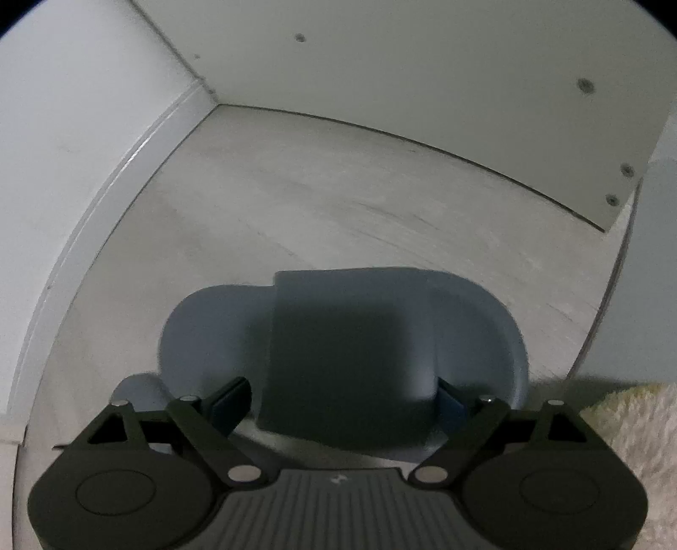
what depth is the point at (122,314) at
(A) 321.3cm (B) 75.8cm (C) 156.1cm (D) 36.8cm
D

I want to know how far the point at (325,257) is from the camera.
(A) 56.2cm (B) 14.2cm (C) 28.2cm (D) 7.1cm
C

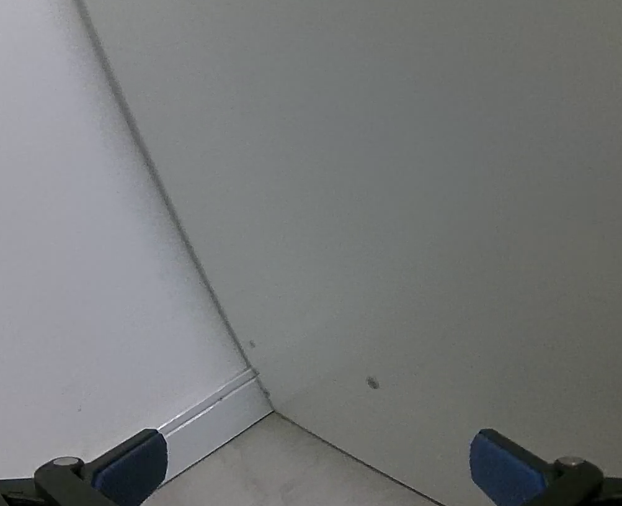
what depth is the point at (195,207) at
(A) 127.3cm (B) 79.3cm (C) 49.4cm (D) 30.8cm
C

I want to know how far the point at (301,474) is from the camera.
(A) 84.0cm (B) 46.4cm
B

